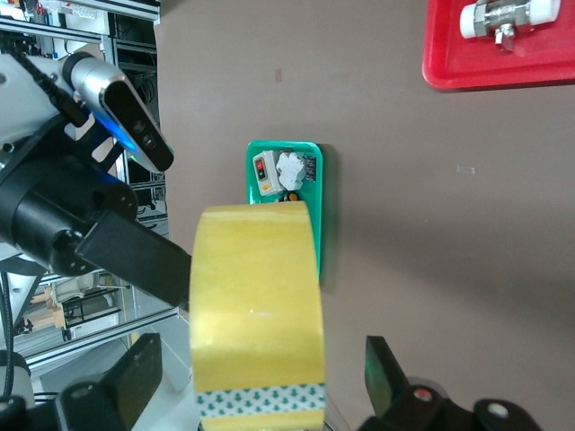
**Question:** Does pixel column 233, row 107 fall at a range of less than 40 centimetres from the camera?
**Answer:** no

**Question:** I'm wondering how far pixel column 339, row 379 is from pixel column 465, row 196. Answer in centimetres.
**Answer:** 52.8 centimetres

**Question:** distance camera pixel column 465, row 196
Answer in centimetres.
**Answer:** 54.0 centimetres

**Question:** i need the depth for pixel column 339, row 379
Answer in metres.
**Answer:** 0.821 metres

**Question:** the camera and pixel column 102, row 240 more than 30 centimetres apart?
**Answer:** no

